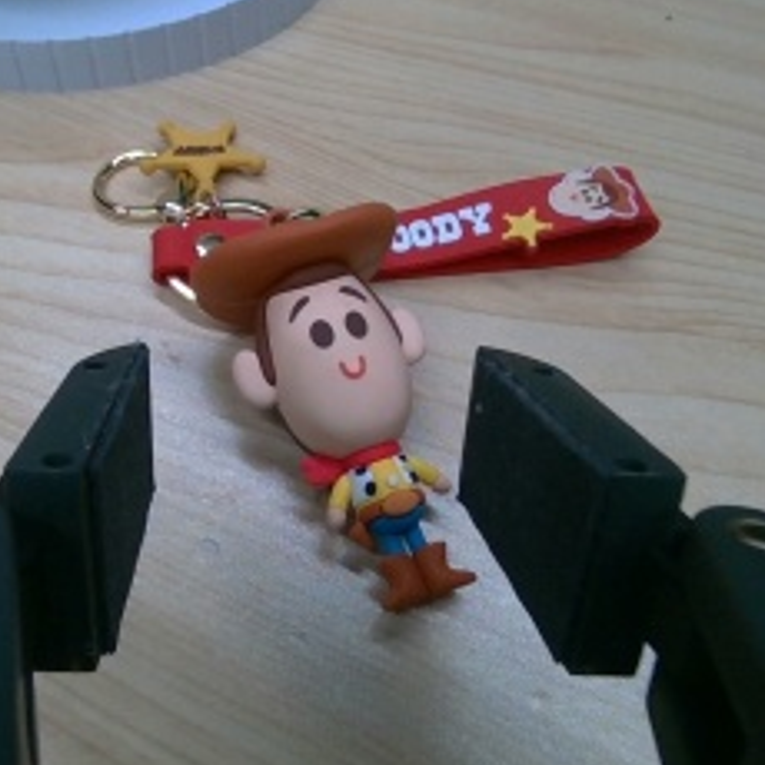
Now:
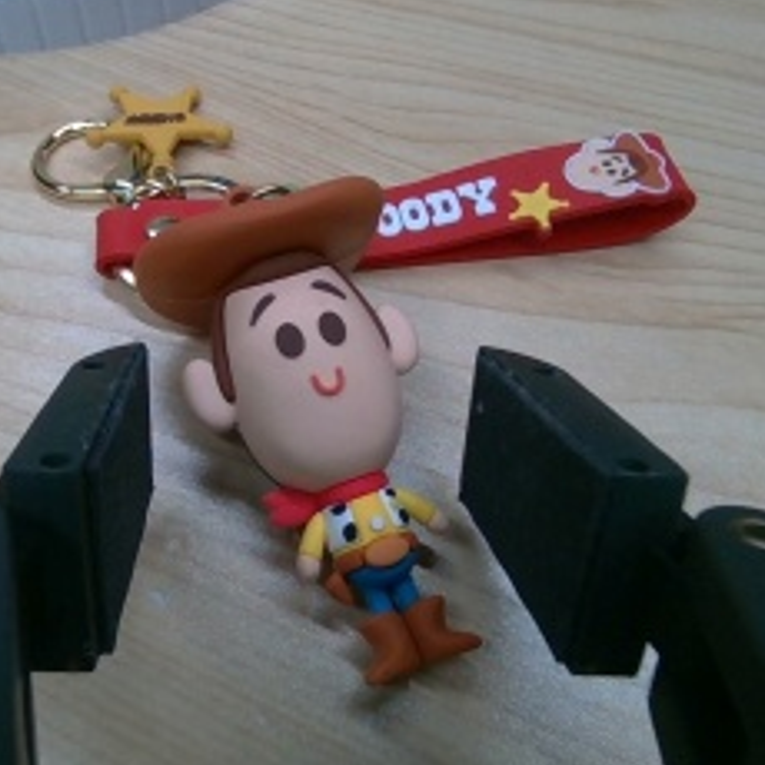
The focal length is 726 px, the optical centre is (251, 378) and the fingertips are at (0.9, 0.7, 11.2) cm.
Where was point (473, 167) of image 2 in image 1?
[472, 194]
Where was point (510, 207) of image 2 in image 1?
[503, 228]
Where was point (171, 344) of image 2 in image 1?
[215, 340]
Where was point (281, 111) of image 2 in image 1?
[305, 144]
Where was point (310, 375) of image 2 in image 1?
[339, 362]
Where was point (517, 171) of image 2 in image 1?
[508, 197]
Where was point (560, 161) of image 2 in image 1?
[545, 189]
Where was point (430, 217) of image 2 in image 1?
[435, 236]
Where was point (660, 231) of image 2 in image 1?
[629, 250]
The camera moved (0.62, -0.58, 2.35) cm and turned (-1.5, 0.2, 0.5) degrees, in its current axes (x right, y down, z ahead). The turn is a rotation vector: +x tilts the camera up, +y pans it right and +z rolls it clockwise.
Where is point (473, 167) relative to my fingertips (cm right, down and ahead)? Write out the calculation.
Match in image 1: (472, 194)
Lens distortion: small
Corrected for the turn = (472, 194) rotated by (1.5, -0.2, -0.5) degrees = (469, 172)
Disparity in y = 172 − 167 = 5 px, too small to triangulate
Depth ≈ 13.6 cm
Right of the camera = (x − centre x) × depth ÷ focal length = (473 − 251) × 13.6 ÷ 726 = 4.2 cm
Down from the camera = (y − centre y) × depth ÷ focal length = (167 − 378) × 13.6 ÷ 726 = -4.0 cm
From the fingertips = (right, down, depth) − fingertips = (4.2, -4.0, 13.6) − (0.9, 0.7, 11.2) = (3.3, -4.7, 2.4) cm
Is that point where the fingertips would close? no
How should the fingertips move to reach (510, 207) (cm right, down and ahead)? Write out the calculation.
Match in image 1: (503, 228)
Lens distortion: small
Corrected for the turn = (503, 228) rotated by (1.5, -0.2, -0.5) degrees = (500, 206)
Disparity in x = 500 − 510 = -10 px
Pixels from centre = 500 − 251 = 249 px
Depth = (focal length × move right − pixels from centre × move ahead) ÷ disparity = (726 × 0.62 − 249 × 2.35) ÷ (-10) = (450.12 − 585.15) ÷ (-10) = -135.03 ÷ (-10) = 13.5 cm
Right of the camera = (x − centre x) × depth ÷ focal length = (510 − 251) × 13.5 ÷ 726 = 4.8 cm
Down from the camera = (y − centre y) × depth ÷ focal length = (207 − 378) × 13.5 ÷ 726 = -3.2 cm
From the fingertips = (right, down, depth) − fingertips = (4.8, -3.2, 13.5) − (0.9, 0.7, 11.2) = (3.9, -3.9, 2.3) cm
Is that point where the fingertips would close? no
